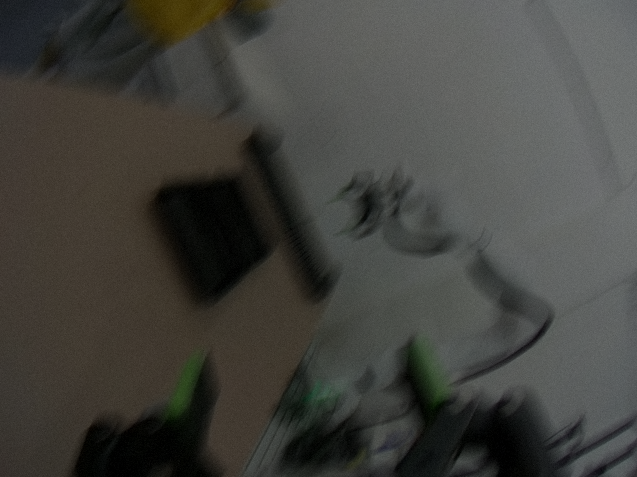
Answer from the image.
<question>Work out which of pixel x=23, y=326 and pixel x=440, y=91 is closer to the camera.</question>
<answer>Pixel x=23, y=326.</answer>
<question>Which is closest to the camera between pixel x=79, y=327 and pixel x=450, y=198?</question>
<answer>Pixel x=79, y=327.</answer>
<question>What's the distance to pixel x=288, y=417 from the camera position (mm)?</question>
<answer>Approximately 867 mm.</answer>
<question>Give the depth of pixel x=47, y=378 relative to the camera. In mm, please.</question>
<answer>Approximately 241 mm.</answer>
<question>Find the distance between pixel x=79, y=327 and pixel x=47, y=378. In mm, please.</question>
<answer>Approximately 69 mm.</answer>
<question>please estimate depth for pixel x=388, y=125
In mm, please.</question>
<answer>Approximately 1953 mm.</answer>
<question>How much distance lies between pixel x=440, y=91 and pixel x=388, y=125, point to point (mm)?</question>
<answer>Approximately 364 mm.</answer>
